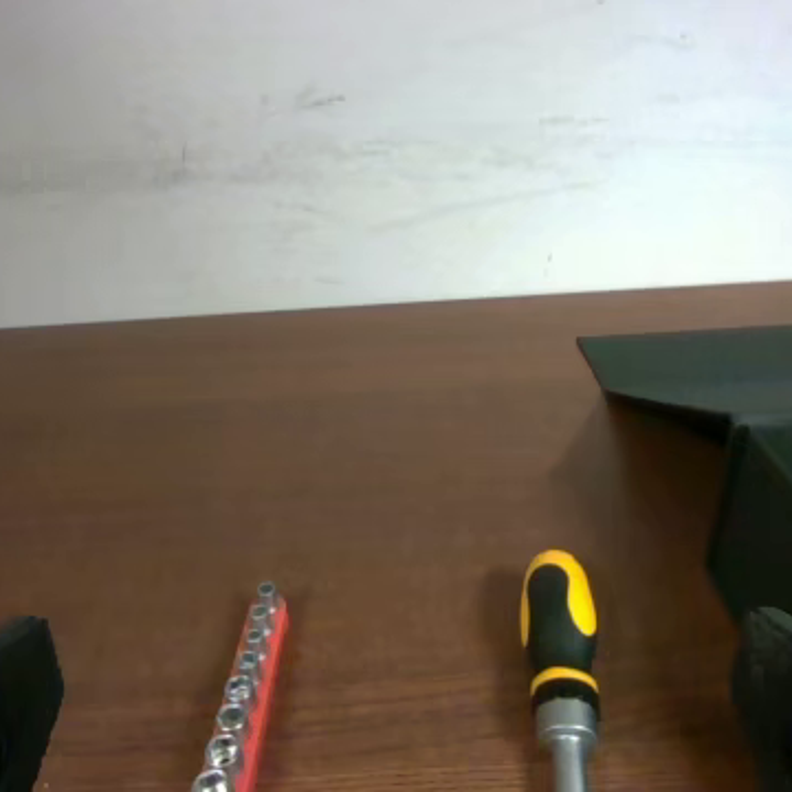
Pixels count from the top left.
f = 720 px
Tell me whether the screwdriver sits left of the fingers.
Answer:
no
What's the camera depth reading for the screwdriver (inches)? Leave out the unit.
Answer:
11.4
